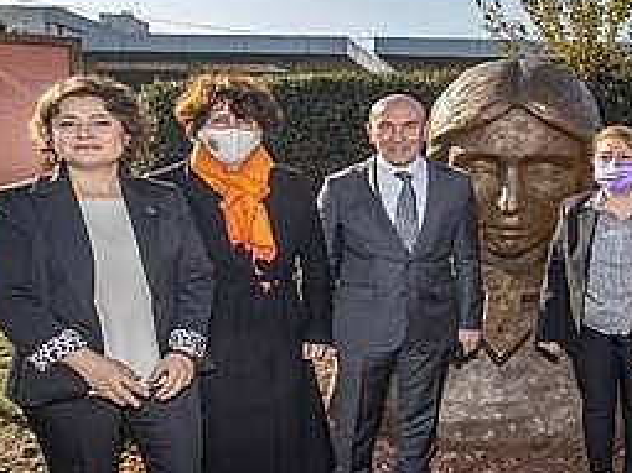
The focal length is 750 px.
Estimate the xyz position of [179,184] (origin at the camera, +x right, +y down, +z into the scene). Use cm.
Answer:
(-51, -20, 313)

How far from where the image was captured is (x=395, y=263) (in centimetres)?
326

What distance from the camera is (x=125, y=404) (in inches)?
101

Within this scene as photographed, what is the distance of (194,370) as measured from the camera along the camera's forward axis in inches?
106

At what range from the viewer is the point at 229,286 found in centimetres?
309

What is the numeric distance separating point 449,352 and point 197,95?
5.10ft

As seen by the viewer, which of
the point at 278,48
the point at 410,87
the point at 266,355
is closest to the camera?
the point at 266,355

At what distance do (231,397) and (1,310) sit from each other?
3.31ft

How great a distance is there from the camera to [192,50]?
2085cm

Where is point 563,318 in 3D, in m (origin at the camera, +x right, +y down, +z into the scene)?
(1.20, 0.40, 3.49)

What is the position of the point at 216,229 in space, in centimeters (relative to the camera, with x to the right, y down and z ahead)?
(-36, -3, 306)

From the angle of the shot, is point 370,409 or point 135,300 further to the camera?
point 370,409

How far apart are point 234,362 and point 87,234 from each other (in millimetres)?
869

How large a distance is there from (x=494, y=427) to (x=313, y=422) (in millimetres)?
1351

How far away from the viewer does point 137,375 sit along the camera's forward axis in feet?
8.48

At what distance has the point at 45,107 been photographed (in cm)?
267

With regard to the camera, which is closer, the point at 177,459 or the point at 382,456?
the point at 177,459

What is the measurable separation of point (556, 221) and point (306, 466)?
180 cm

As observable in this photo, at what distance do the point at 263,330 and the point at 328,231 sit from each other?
55 centimetres

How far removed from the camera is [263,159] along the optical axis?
3150 mm

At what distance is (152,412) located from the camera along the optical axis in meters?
2.67

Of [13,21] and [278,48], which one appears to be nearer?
[278,48]

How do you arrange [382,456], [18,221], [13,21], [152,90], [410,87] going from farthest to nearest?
[13,21]
[152,90]
[410,87]
[382,456]
[18,221]
